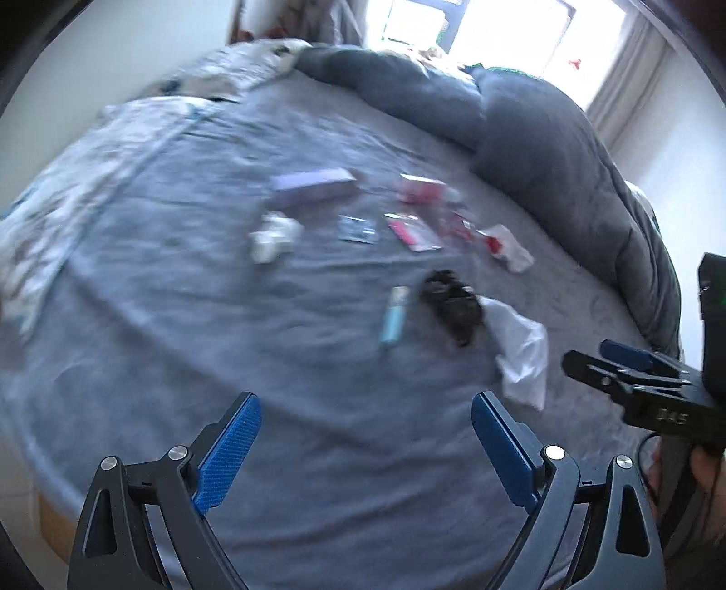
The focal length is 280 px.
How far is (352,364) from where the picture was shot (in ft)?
0.87

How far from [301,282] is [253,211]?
0.14m

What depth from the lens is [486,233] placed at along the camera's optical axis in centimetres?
38.8

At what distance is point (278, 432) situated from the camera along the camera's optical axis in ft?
0.71

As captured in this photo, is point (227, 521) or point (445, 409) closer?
point (227, 521)

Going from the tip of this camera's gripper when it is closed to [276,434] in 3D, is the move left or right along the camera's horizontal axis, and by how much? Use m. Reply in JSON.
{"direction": "left", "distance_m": 0.075}

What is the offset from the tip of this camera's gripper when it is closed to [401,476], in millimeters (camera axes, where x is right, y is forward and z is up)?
(33, 89, -110)

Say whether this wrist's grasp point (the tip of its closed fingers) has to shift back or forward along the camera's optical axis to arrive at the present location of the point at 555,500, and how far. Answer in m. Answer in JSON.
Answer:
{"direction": "back", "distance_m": 0.084}

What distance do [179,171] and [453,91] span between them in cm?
68.0

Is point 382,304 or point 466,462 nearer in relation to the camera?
point 466,462

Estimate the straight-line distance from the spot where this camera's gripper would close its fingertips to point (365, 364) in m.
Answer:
0.14

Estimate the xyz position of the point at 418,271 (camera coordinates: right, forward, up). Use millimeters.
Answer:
(68, 348, 54)

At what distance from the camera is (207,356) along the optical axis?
235 millimetres

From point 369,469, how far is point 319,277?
0.21 m

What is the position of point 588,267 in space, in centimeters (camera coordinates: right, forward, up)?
(49.3, 46.5, 10.1)

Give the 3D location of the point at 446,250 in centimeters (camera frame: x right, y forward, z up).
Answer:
(11.7, 38.1, 9.0)

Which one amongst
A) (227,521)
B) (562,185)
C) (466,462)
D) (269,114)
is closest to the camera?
(227,521)

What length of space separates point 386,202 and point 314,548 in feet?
1.45

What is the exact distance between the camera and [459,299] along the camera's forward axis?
0.999 ft

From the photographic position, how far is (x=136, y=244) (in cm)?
27.3

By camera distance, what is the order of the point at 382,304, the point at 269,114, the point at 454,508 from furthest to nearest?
the point at 269,114
the point at 382,304
the point at 454,508

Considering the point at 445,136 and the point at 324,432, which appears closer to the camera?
the point at 324,432

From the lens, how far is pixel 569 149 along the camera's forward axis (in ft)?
1.26

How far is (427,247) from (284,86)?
0.75 metres

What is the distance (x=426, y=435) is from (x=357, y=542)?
0.12 meters

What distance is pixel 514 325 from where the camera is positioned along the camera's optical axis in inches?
11.45

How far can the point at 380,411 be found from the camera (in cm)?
24.8
